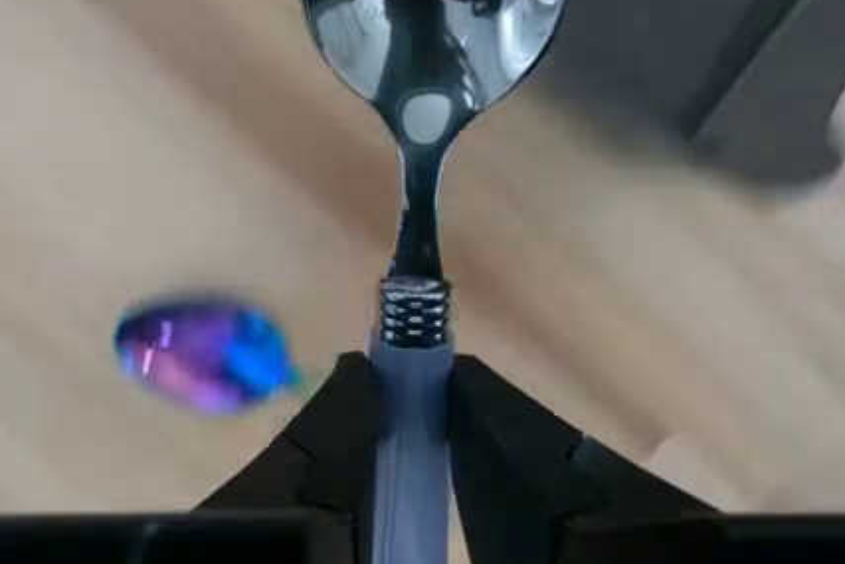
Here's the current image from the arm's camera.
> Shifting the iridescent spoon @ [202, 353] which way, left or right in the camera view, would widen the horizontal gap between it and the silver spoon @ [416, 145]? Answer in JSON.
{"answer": "left"}
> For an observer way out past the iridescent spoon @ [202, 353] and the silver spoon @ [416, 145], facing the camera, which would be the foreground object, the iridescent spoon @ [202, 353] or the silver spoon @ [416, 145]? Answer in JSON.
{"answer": "the iridescent spoon"}
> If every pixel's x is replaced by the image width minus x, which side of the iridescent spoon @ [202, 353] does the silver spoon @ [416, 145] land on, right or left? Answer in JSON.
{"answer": "left"}
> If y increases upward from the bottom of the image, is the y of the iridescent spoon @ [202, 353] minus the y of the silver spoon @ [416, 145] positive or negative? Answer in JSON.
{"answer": "negative"}
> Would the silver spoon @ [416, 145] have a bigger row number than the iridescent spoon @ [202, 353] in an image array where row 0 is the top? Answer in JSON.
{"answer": "no"}
